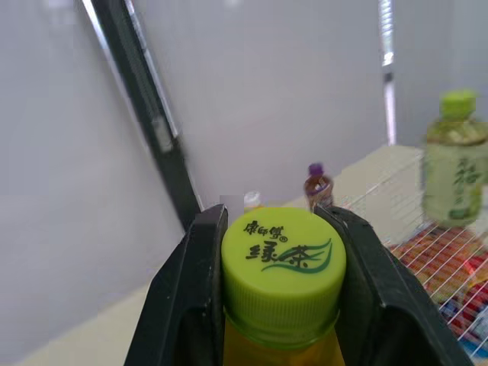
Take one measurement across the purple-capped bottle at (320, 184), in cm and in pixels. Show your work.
True size ≈ 5.8 cm
Edges: (304, 188), (333, 182)
Size in the image = √((333 − 304)² + (188 − 182)²) = 30 px
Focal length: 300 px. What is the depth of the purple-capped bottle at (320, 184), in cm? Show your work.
Depth = focal length × true size / size in the image = 300 × 5.8 / 30 = 58.0 cm
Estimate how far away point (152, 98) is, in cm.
66.2
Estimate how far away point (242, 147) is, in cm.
82.2
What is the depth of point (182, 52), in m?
0.666
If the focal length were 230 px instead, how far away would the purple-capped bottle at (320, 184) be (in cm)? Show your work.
Depth = focal length × true size / size in the image = 230 × 5.8 / 30 = 44.5 cm
